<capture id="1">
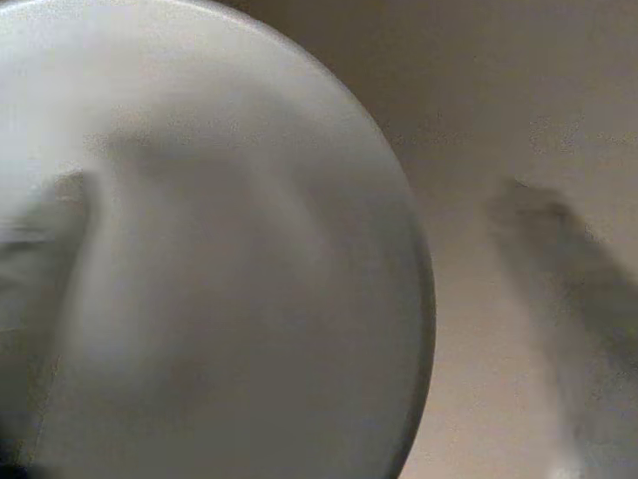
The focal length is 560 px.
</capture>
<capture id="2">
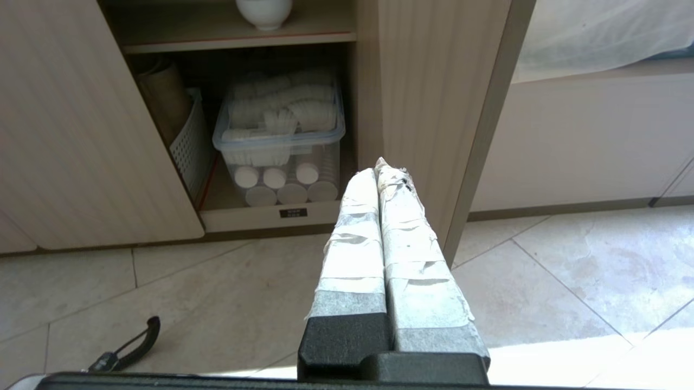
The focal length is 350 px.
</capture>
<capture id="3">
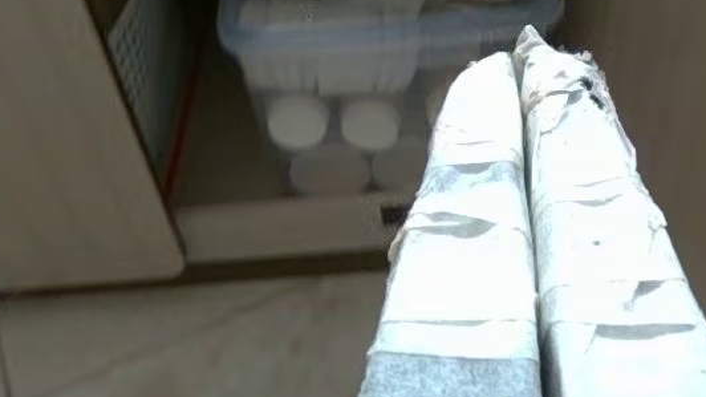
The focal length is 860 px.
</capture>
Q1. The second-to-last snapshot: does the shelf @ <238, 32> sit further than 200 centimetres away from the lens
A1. No.

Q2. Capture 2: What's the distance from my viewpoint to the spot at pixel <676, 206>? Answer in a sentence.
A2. Its depth is about 99.0 centimetres.

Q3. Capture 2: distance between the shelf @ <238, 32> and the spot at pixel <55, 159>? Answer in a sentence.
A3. That's roughly 44.5 centimetres.

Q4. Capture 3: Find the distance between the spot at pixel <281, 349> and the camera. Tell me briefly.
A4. Around 87.4 centimetres.

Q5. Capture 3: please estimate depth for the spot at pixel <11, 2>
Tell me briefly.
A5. Close to 62.2 centimetres.

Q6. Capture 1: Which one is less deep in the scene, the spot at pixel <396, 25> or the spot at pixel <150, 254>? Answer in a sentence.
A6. The spot at pixel <150, 254> is the nearer one.

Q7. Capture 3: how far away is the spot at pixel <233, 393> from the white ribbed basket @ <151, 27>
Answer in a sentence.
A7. My estimate is 37.0 centimetres.

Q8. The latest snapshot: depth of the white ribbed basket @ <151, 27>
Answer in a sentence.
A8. That's 88.2 centimetres.

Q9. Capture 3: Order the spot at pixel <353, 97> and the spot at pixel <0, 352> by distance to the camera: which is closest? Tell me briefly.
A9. The spot at pixel <353, 97>.

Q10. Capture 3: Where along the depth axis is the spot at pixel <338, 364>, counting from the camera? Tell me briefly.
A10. Maybe 85.8 centimetres.

